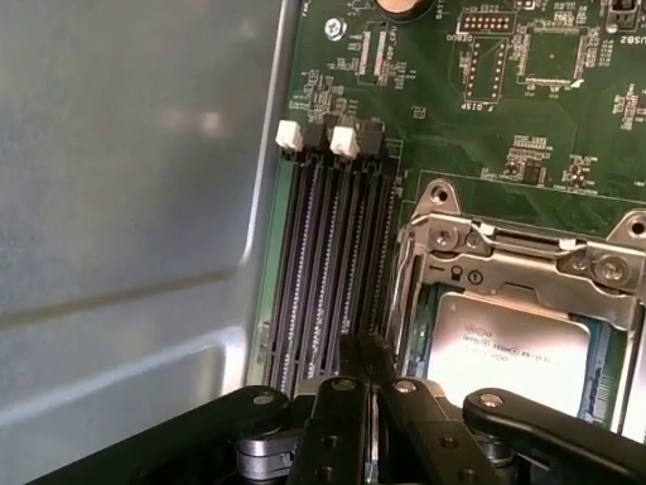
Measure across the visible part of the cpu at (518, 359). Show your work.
Actual size ≈ 4.2 cm
Edge pixels: (431, 344), (586, 372)
Apparent size = √((586 - 431)² + (372 - 344)²) = 158 px
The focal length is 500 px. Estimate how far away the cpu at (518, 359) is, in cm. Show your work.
Distance = focal length · actual size / apparent size = 500 · 4.2 / 158 = 13.3 cm
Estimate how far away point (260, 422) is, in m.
0.099
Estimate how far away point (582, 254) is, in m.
0.138
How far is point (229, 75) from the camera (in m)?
0.158
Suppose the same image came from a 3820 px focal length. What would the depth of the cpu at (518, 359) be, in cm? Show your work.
Distance = focal length · actual size / apparent size = 3820 · 4.2 / 158 = 101.5 cm
